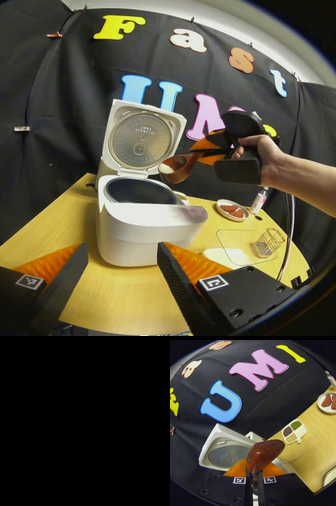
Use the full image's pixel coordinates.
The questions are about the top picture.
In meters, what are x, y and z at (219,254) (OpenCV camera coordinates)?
(0.152, 0.245, 0.353)

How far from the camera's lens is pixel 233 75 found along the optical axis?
0.795 meters

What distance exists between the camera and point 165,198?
49.4 cm

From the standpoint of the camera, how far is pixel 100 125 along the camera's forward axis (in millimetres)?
761

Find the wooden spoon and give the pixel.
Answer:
[179, 168]

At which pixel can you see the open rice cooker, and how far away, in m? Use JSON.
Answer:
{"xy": [145, 216], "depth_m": 0.275}

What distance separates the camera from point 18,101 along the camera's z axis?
469mm

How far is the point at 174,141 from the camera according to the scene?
517 millimetres

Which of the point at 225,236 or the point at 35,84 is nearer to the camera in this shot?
the point at 225,236

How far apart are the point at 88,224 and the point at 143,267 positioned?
0.733 ft

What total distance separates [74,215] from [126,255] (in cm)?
26.4

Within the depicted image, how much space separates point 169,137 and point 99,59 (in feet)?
2.211

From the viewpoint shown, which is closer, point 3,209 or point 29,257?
point 29,257

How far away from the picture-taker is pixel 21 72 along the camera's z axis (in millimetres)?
400

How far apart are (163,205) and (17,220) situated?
950mm

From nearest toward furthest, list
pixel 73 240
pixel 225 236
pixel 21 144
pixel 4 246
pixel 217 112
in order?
pixel 4 246 → pixel 73 240 → pixel 225 236 → pixel 21 144 → pixel 217 112

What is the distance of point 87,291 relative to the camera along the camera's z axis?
0.200 meters

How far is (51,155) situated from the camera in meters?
0.728

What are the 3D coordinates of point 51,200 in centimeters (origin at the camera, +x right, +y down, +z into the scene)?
(-71.1, 23.2, 79.9)
